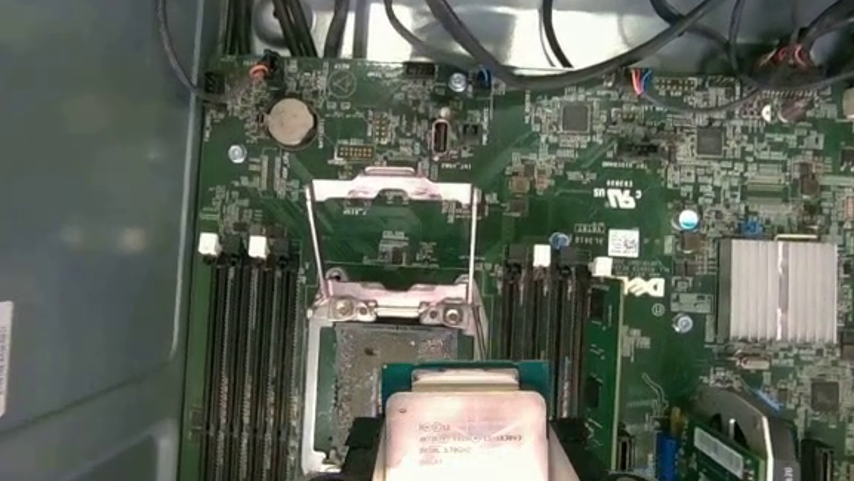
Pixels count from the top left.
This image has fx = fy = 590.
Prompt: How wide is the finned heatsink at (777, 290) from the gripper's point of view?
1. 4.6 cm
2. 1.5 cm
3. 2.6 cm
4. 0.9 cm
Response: 1.

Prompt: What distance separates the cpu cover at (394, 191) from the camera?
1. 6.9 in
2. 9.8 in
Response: 2.

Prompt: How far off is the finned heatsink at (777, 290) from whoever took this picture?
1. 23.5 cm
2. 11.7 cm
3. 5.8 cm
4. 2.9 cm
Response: 1.

